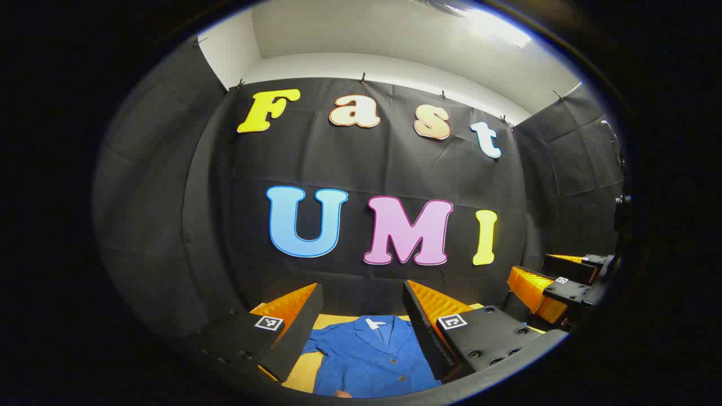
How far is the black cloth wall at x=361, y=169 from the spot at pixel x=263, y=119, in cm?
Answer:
~58.2 centimeters
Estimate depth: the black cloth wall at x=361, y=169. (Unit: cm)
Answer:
~70.1 centimeters
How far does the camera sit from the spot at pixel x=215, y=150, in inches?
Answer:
~25.7 inches
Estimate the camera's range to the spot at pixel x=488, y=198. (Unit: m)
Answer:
~0.699 meters
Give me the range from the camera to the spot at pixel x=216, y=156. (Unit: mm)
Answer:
~659 millimeters
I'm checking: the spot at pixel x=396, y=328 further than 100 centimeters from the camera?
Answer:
no
